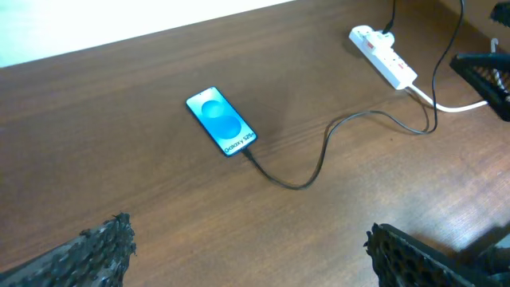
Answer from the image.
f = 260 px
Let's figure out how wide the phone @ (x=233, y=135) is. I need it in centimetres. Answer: 7.4 centimetres
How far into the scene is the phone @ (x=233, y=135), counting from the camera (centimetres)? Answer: Its depth is about 51.3 centimetres.
